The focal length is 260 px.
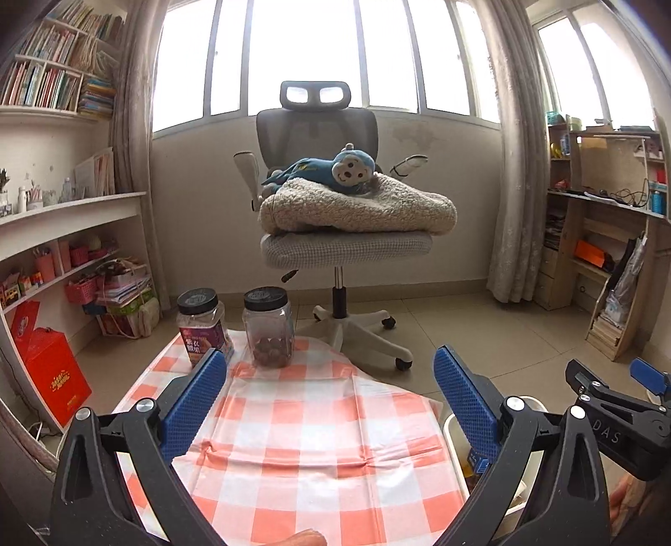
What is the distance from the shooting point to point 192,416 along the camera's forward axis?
0.248ft

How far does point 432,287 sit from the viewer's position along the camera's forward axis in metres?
1.476

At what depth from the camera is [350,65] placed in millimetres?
1107

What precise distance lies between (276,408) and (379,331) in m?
0.804

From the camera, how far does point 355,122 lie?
0.987m

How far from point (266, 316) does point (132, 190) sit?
1276mm

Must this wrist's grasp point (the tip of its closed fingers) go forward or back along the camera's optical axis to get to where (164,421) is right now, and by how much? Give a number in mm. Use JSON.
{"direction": "back", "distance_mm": 69}

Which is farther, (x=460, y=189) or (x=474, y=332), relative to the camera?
(x=460, y=189)

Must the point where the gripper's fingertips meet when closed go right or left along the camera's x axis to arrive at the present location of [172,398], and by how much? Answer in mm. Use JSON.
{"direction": "left", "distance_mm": 56}

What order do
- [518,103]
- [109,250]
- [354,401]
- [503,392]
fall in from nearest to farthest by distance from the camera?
1. [354,401]
2. [503,392]
3. [518,103]
4. [109,250]

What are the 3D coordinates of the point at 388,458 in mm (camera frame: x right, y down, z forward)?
(87, 272, 314)

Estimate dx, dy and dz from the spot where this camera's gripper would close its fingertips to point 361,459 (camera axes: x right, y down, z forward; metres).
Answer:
(0.046, 0.235, 0.184)

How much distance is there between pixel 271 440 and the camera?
355mm

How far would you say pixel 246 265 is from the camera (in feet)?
4.548

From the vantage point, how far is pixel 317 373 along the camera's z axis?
51.9 cm

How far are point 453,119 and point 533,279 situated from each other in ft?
3.445

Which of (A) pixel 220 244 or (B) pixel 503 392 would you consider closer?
(B) pixel 503 392

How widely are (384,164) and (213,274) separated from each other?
3.696 ft

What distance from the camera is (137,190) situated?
3.533 feet

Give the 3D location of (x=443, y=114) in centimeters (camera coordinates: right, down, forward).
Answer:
(65.6, -94.1, 116.9)

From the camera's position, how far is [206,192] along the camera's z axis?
1.233m

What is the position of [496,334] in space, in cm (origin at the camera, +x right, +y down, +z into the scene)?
(80.0, 27.2, 103.6)

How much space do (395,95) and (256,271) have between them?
129.2cm

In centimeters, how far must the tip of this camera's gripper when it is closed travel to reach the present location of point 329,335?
83.1

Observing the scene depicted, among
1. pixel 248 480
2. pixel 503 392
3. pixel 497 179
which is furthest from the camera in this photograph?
pixel 497 179

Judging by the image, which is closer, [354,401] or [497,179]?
[354,401]

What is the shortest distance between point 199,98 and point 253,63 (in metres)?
0.374
